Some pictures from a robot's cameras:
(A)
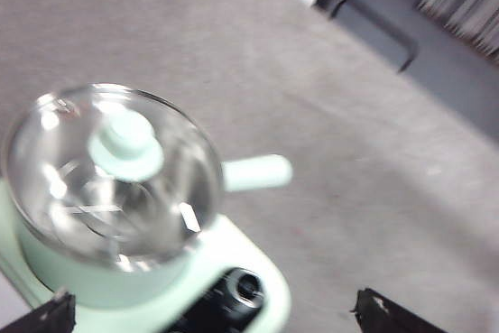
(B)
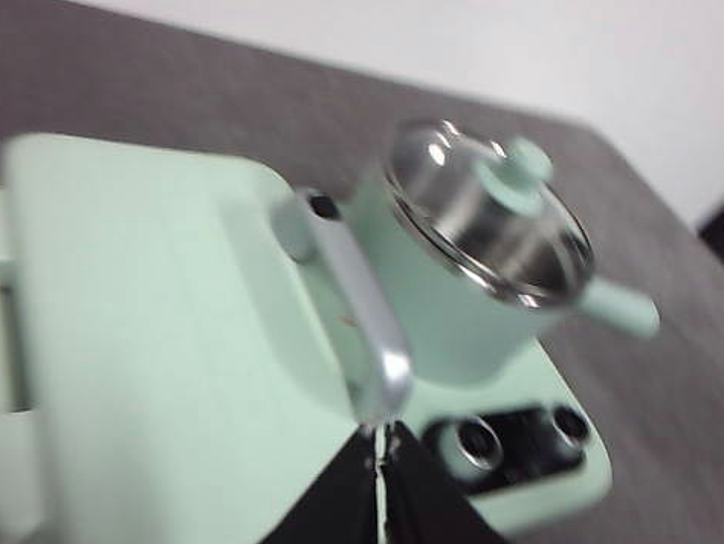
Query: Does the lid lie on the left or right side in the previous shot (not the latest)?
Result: Left.
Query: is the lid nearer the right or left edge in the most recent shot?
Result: Right.
